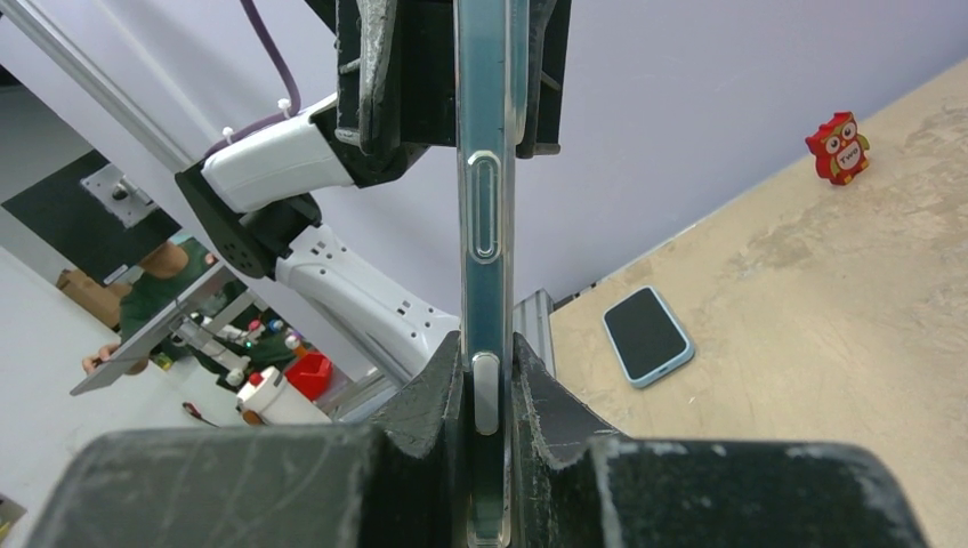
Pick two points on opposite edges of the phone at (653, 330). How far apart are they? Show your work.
Actual span: about 7.4 cm
Edges: (618, 354), (674, 318)
Apparent span = sqrt((674 - 618)^2 + (354 - 318)^2) = 67 px
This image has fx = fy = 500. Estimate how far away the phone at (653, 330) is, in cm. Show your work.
Distance = focal length * actual span / apparent span = 500 * 7.4 / 67 = 55.2 cm
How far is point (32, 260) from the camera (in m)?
2.420
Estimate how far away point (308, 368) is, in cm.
133.0
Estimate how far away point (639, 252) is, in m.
0.778
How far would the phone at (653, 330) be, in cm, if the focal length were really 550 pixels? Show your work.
Distance = focal length * actual span / apparent span = 550 * 7.4 / 67 = 60.7 cm
